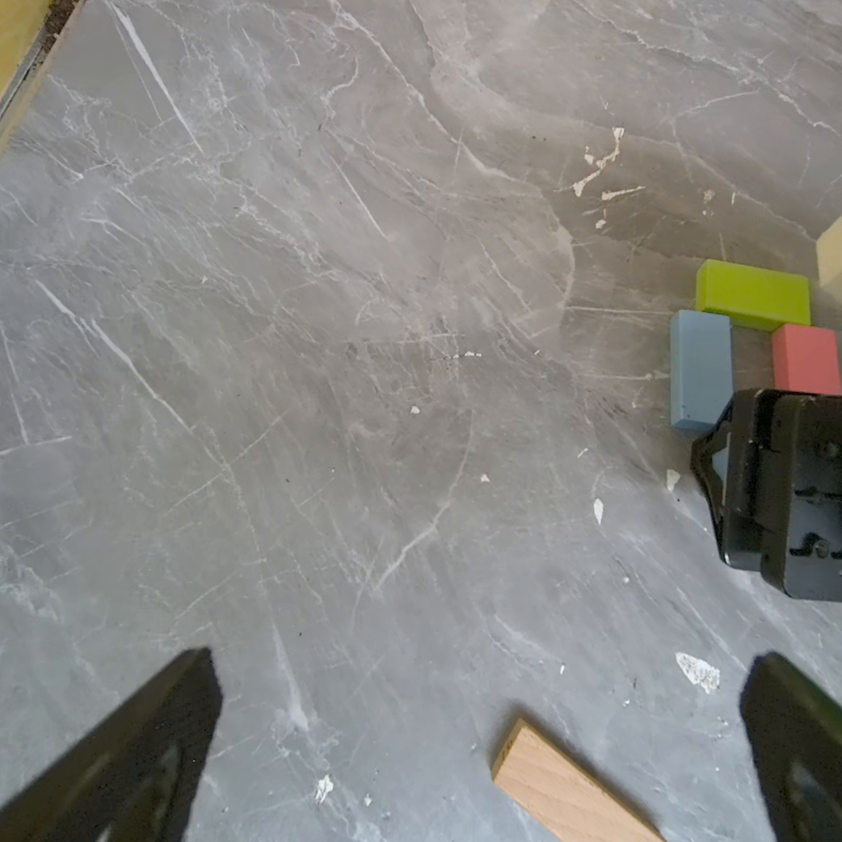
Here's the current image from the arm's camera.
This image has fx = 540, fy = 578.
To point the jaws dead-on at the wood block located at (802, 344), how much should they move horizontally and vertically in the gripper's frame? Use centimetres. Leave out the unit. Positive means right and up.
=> [18, -3]
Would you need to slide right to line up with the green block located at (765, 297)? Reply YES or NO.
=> YES
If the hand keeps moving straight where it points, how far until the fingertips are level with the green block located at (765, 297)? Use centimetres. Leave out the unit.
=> 23
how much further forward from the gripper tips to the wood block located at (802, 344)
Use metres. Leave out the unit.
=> 0.21
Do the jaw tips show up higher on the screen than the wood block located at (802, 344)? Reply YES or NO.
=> NO
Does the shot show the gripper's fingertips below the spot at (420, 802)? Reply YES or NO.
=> NO
